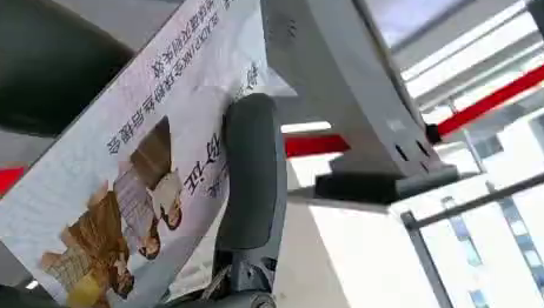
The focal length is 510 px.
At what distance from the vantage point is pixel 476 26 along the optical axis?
3.091 meters

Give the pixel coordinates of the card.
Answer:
(133,163)

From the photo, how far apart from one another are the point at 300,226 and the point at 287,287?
0.414 meters

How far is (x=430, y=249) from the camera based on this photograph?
3.750 m

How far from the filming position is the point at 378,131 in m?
1.186

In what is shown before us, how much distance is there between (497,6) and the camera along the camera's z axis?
118.80 inches

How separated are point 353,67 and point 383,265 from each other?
89.85 inches

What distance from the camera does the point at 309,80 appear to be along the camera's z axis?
1.283 m

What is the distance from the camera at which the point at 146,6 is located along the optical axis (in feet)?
6.055

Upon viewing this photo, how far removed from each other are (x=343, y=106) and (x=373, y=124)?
0.084 meters

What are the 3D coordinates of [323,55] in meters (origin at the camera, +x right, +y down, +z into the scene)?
(0.117, -0.230, 1.251)

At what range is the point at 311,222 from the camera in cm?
300.5

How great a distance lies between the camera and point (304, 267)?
305.2 cm

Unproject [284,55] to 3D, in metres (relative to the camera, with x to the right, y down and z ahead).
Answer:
(0.028, -0.246, 1.330)
